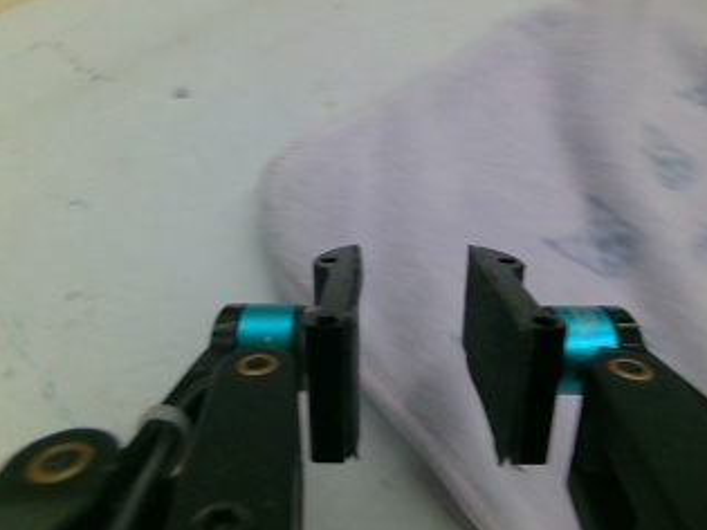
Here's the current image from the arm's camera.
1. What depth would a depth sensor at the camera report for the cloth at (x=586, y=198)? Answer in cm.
16.9
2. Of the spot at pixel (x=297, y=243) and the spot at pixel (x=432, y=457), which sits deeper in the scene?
spot at pixel (x=297, y=243)
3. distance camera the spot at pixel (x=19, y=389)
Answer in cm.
13.5
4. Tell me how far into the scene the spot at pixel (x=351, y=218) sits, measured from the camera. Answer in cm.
16.4
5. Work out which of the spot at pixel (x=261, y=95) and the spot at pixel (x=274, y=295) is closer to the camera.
spot at pixel (x=274, y=295)
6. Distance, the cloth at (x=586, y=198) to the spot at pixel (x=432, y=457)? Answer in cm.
10.5
